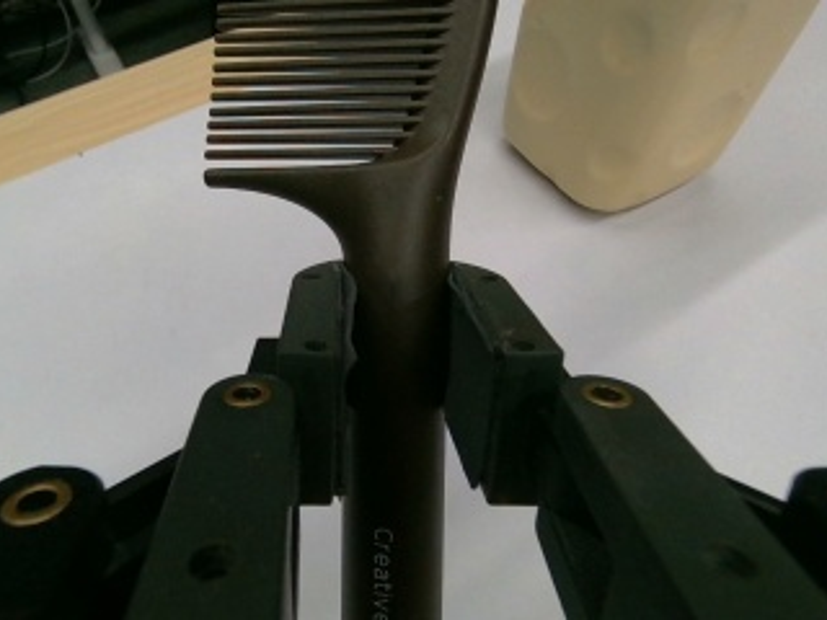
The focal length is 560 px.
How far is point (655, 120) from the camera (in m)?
0.206
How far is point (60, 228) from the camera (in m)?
0.265
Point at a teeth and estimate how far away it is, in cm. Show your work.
Location: (326, 65)
Edges: (213, 81), (430, 81)
Size in pixels = 430 - 213 = 217 px
True size ≈ 3.9 cm
Depth = focal length * true size / size in pixels = 560 * 3.9 / 217 = 10.1 cm
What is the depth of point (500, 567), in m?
0.174
